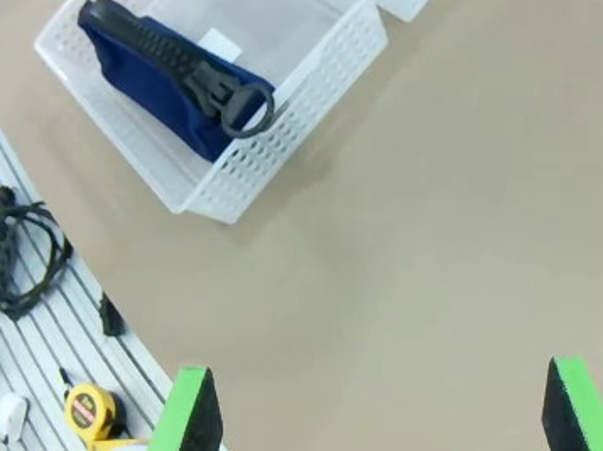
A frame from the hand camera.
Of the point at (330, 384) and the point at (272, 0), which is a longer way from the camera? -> point at (272, 0)
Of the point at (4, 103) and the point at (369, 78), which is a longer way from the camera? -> point at (4, 103)
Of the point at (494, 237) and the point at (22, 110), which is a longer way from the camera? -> point at (22, 110)
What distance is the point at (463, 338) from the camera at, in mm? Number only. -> 385
